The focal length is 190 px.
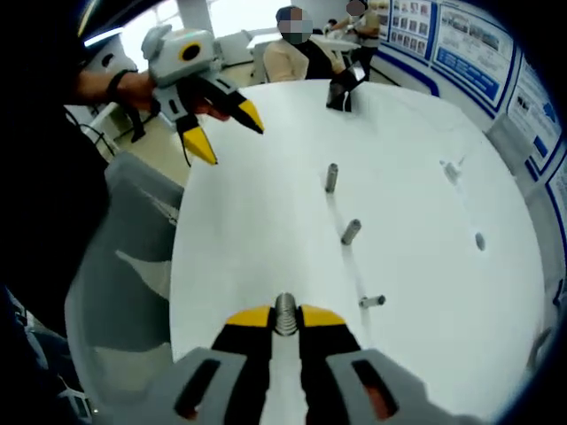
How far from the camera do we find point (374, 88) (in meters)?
0.51

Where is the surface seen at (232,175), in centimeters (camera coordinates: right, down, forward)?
(-10.1, -8.2, 33.3)

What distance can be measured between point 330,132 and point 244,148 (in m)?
0.19

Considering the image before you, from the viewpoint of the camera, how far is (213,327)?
0.692 feet

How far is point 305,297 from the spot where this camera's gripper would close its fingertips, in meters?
0.11

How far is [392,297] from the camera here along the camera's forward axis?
0.698ft

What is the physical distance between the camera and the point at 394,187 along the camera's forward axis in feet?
0.97

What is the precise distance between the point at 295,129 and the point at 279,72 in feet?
2.06

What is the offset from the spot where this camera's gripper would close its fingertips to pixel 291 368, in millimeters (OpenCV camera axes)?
(2, 129, 55)

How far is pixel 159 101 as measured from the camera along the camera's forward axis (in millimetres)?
141

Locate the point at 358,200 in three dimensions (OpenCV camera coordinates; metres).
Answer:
(0.118, -0.031, 0.289)

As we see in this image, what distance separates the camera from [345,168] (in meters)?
0.32

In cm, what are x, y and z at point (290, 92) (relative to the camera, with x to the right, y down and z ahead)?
(1.2, -40.7, 49.7)

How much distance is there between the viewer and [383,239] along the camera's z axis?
0.25 meters

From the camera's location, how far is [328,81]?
53.9cm

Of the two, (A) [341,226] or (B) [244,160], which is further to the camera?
(B) [244,160]

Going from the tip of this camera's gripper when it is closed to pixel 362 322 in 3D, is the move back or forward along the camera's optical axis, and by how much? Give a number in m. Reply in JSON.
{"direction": "forward", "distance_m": 0.077}

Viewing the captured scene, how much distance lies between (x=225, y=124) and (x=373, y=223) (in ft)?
1.40

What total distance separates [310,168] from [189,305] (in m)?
0.30

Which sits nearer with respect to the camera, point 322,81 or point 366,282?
point 366,282

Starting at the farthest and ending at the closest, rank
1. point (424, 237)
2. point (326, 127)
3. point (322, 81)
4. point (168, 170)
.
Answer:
point (168, 170), point (322, 81), point (326, 127), point (424, 237)

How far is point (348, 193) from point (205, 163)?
0.962 ft

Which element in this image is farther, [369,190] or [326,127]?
[326,127]

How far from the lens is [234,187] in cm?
32.0

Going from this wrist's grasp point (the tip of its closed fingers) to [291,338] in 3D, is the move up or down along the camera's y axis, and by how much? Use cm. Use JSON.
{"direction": "down", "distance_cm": 9.0}

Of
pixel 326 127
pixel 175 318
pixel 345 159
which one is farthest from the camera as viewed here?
pixel 326 127

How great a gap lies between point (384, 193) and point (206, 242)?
0.31 metres
